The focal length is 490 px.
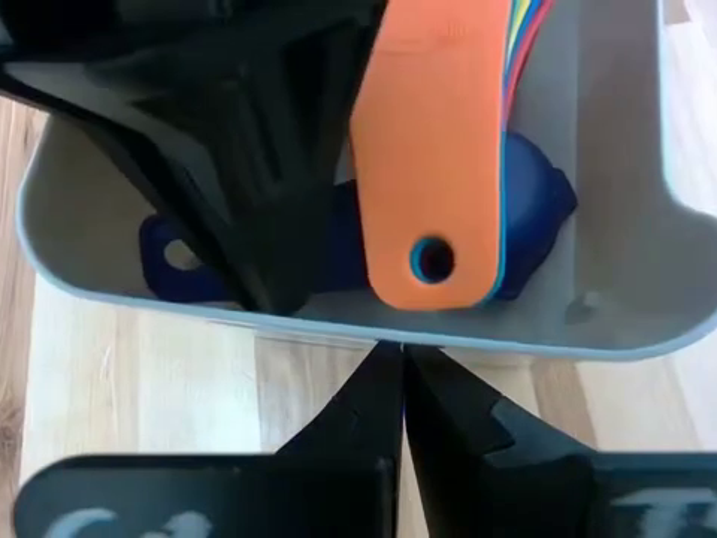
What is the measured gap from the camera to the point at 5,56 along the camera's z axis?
78 mm

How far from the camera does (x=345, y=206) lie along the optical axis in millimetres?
130

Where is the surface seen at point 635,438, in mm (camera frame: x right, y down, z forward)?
(83, 51, 144)

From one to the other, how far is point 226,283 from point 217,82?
0.05 meters

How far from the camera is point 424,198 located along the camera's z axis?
92 mm

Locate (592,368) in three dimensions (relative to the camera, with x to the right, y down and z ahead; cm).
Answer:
(7.3, 3.1, 15.2)

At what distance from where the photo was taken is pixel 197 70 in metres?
0.07

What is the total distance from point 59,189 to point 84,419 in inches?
3.61

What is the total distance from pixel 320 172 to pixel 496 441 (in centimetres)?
5.9

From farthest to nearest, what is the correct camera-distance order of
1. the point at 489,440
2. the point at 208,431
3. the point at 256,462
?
the point at 208,431
the point at 489,440
the point at 256,462

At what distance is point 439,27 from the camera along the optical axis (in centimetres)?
8.2

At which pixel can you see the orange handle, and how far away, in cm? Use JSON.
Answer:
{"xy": [432, 150], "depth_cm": 8.9}

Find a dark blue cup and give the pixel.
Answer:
(538, 195)

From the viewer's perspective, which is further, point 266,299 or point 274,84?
point 266,299

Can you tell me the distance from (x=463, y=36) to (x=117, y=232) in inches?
3.91

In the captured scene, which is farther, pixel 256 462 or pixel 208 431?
pixel 208 431

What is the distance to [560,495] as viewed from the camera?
0.131 ft

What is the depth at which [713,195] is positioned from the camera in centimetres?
16.3

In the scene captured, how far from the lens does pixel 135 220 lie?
136 millimetres
